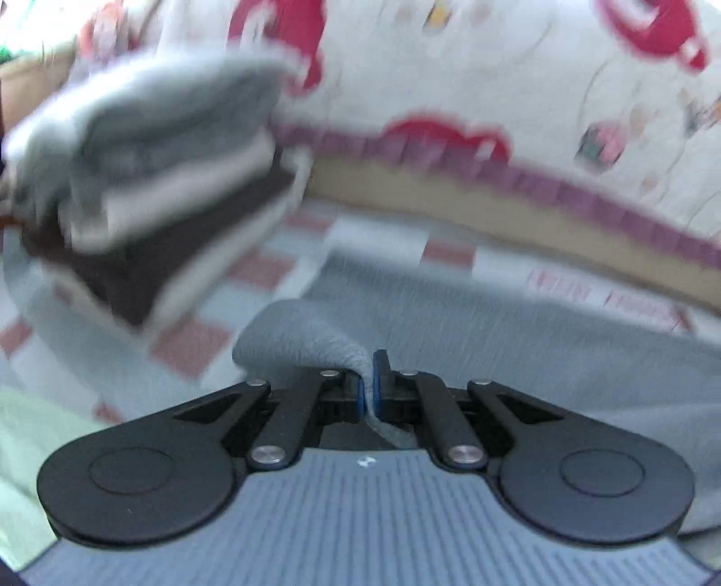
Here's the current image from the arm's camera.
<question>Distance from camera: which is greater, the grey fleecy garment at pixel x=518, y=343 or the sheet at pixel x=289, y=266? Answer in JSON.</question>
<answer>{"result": "sheet"}</answer>
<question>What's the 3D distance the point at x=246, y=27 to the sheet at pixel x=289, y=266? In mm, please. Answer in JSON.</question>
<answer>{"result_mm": 419}</answer>
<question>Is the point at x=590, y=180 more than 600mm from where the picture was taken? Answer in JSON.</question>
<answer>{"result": false}</answer>
